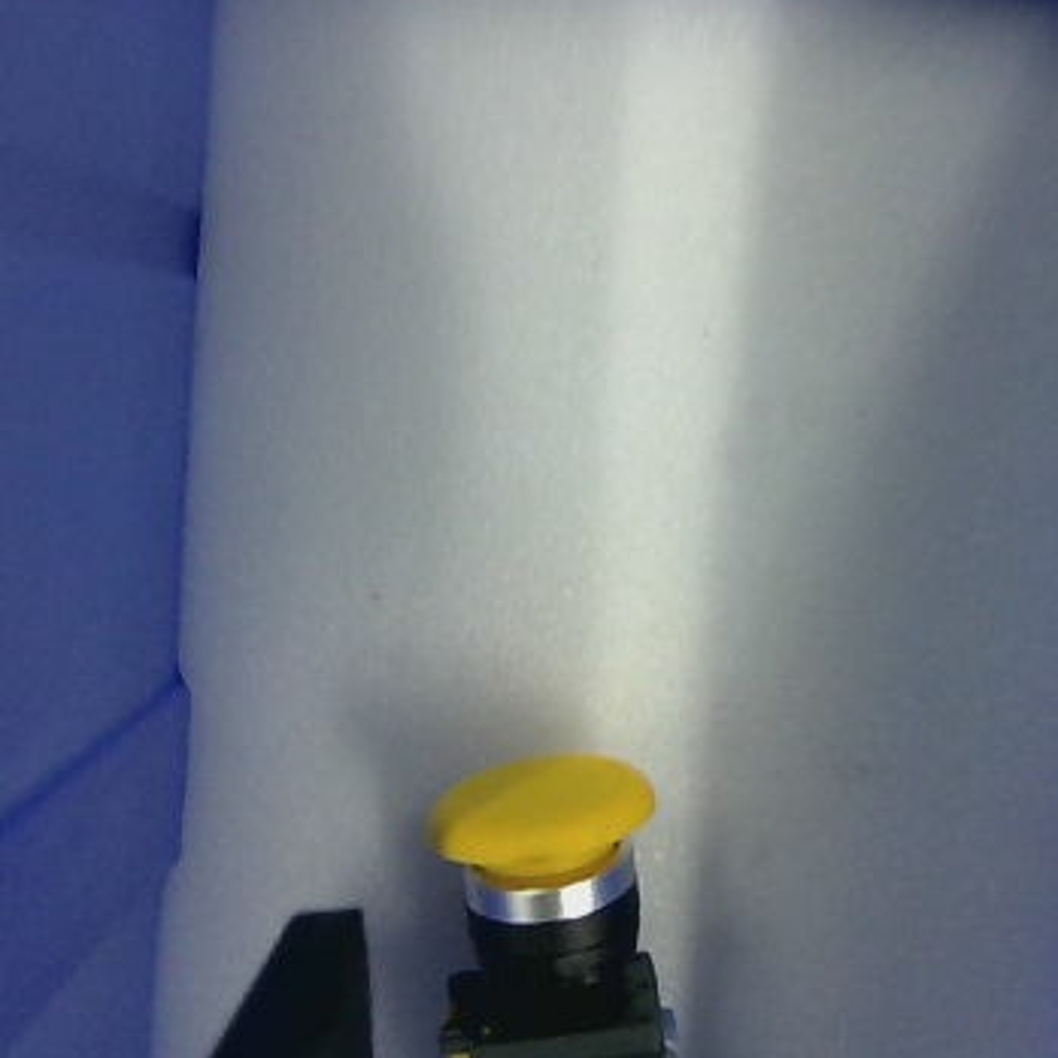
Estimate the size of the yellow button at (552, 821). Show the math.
Physical span ≈ 3.8 cm
Edges: (431, 821), (647, 821)
Span in the image = 647 - 431 = 216 px
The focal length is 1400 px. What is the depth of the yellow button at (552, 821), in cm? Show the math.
Depth = focal length × physical span / span in the image = 1400 × 3.8 / 216 = 24.6 cm
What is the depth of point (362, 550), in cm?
27.1
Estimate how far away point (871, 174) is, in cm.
27.2
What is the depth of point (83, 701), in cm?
22.3
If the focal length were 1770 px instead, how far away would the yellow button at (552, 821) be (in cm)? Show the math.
Depth = focal length × physical span / span in the image = 1770 × 3.8 / 216 = 31.1 cm
